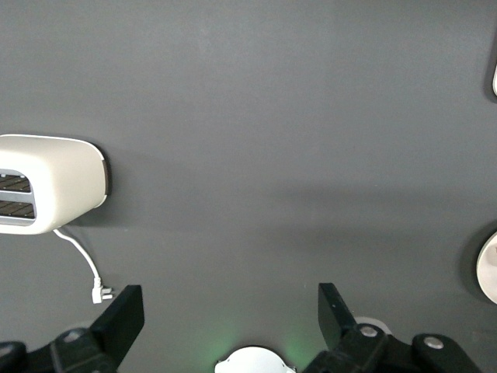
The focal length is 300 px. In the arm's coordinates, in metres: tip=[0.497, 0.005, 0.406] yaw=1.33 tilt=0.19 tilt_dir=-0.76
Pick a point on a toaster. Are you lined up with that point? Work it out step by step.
Toaster: pixel (47, 183)
Spot straight below the gripper: (265, 167)
Error right in the picture: about -0.314 m
Error up in the picture: about 0.007 m, ignoring height (the point only appears below the landing spot because of the viewpoint)
Picture right, in the arm's axes = (cos(yaw), sin(yaw)) = (cos(1.33), sin(1.33)) = (0.238, 0.971)
Picture up, in the arm's axes = (-sin(yaw), cos(yaw)) = (-0.971, 0.238)
Move = error right * picture right + error up * picture up = -0.314 * (0.238, 0.971) + 0.007 * (-0.971, 0.238) = (-0.082, -0.303) m
Target = tip + move = (0.497, 0.005) + (-0.082, -0.303) = (0.415, -0.298) m
Distance to move = sqrt((-0.082)^2 + (-0.303)^2) = 0.314 m
Lined up (within 0.02 m)? 0.314 >= 0.02, so no
